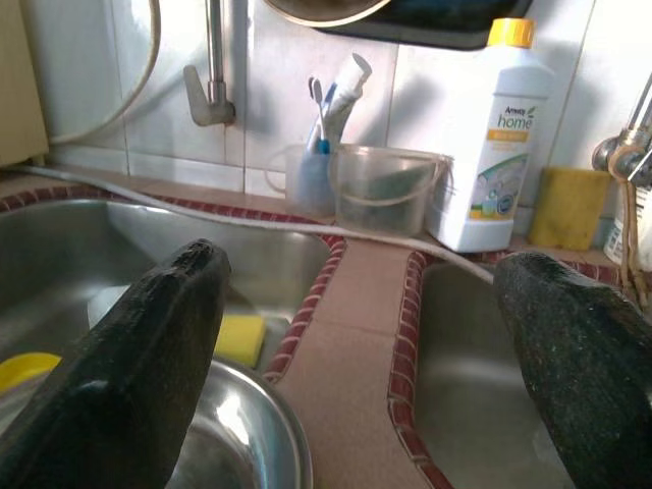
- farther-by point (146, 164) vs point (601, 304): 21.4 in.
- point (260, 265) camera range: 20.3 in.
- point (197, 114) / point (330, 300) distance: 11.7 in.
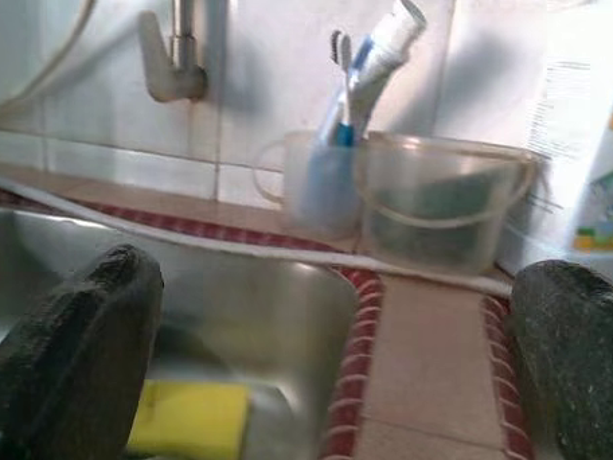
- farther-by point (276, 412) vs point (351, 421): 8.2 in.
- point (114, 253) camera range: 3.6 in.
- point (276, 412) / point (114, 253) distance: 15.5 in.
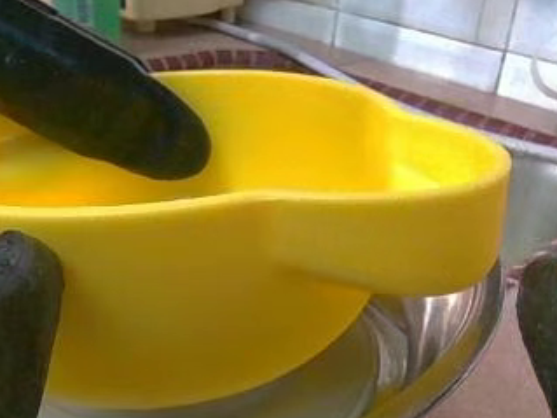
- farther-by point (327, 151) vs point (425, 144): 1.1 in.
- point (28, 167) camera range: 7.1 in.
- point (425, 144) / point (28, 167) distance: 4.0 in.
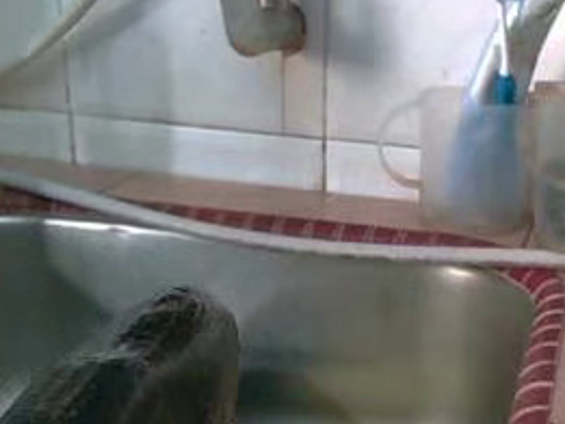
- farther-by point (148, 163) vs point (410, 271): 6.0 in.
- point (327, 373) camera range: 21.7 in.
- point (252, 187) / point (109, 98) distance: 4.8 in.
